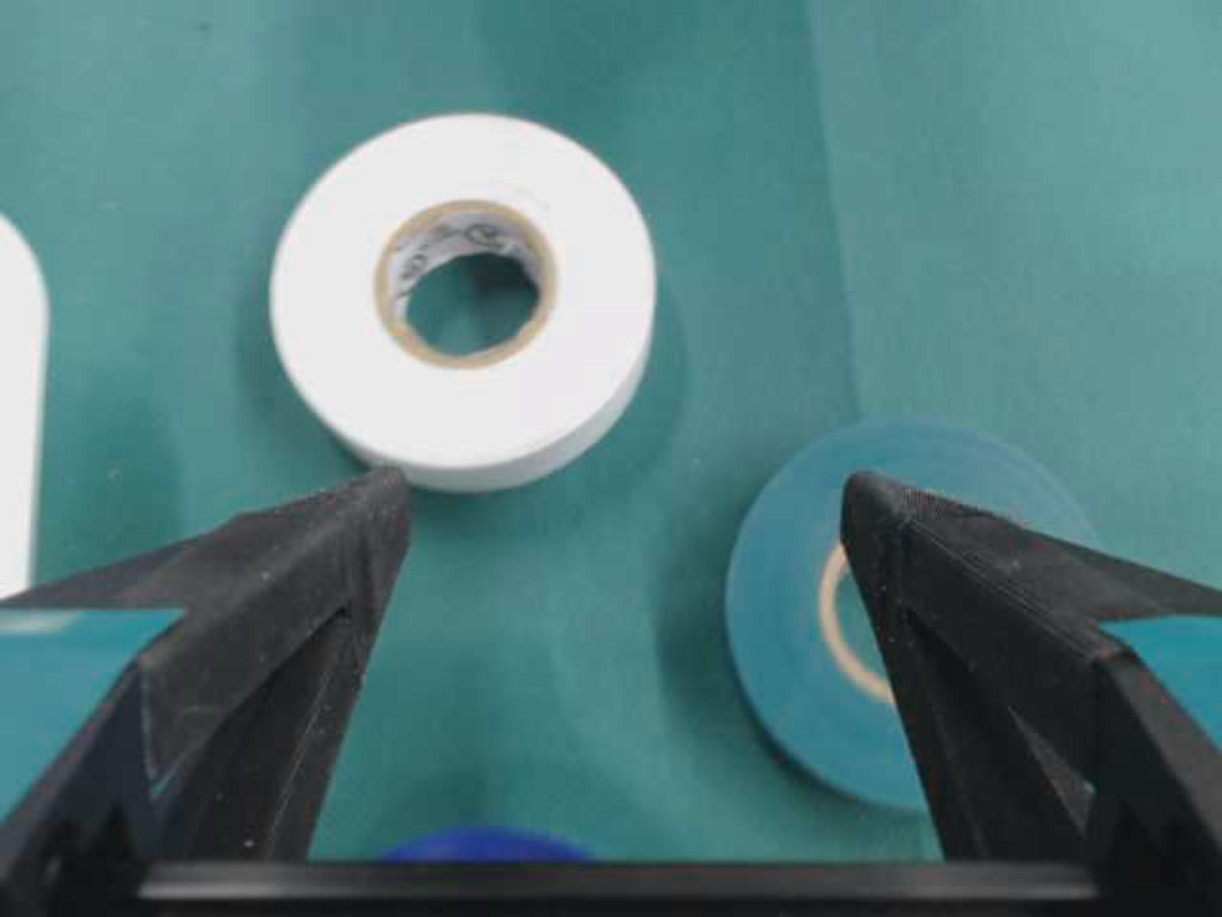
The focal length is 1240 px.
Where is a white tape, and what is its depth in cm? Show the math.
Pixel: (440, 190)
Opposite edges: (272, 302), (653, 302)
Apparent span = 653 - 272 = 381 px
True span ≈ 7.5 cm
Depth = focal length * true span / apparent span = 1240 * 7.5 / 381 = 24.4 cm
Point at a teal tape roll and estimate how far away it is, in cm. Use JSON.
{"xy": [808, 663], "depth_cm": 22.1}
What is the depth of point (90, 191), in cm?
27.5
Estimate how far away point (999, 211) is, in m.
0.27
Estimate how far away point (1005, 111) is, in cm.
27.8
